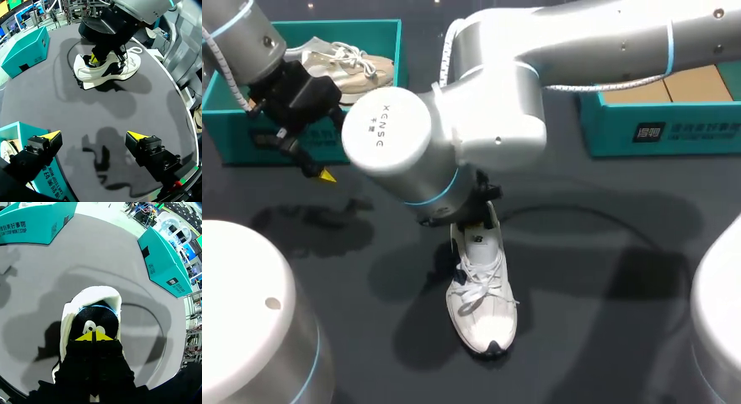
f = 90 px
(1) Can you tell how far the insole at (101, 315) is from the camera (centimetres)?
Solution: I'd estimate 10.7 cm.
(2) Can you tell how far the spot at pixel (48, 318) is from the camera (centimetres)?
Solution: I'd estimate 16.1 cm.
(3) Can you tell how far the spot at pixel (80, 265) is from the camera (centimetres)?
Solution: I'd estimate 22.1 cm.
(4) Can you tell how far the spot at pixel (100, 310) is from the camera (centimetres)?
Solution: I'd estimate 10.5 cm.
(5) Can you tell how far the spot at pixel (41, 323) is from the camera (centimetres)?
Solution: I'd estimate 15.1 cm.
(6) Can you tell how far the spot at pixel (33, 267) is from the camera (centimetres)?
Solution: I'd estimate 16.8 cm.
